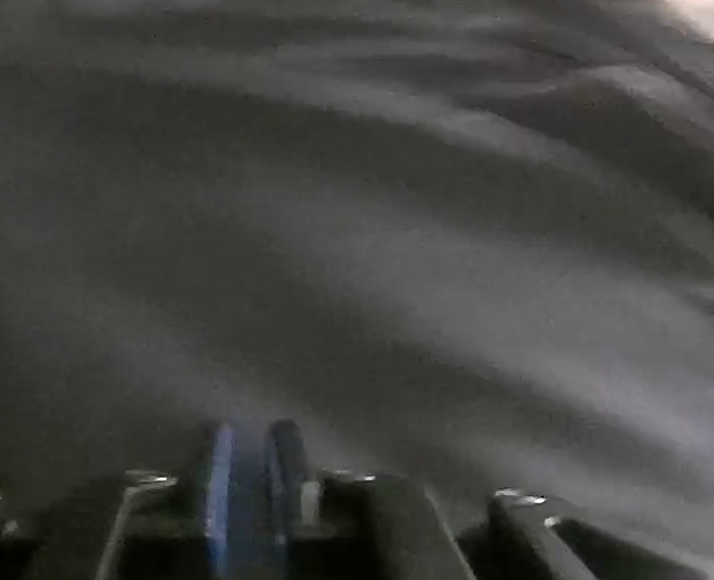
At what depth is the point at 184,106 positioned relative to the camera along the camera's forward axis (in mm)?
260

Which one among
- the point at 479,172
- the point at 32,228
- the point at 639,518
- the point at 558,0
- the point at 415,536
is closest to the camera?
the point at 415,536

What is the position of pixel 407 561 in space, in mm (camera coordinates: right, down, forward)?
(6, 29, 78)

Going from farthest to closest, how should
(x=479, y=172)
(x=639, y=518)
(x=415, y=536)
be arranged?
(x=479, y=172)
(x=639, y=518)
(x=415, y=536)

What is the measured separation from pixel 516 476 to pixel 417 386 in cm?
3.4

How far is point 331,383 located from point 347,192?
0.078m

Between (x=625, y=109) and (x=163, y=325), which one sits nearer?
(x=163, y=325)

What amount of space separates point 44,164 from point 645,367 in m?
0.194

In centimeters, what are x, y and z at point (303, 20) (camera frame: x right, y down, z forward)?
(-2.2, -11.9, 32.4)

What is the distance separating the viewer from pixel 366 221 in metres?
0.236

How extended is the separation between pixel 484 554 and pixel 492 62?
26.9 centimetres

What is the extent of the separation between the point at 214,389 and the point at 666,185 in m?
0.192

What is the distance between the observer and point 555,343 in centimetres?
21.4

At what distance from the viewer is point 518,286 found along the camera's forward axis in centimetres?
22.9

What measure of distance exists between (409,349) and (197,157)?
3.81 inches

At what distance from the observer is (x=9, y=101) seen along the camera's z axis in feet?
0.794

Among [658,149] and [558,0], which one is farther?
[558,0]

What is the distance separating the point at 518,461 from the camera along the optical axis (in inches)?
7.05

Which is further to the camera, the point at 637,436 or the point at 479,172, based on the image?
the point at 479,172

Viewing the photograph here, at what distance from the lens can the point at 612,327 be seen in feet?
0.735

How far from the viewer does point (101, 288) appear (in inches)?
7.65

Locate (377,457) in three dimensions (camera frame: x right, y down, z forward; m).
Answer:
(0.005, 0.038, 0.174)

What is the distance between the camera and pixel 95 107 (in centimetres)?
25.0
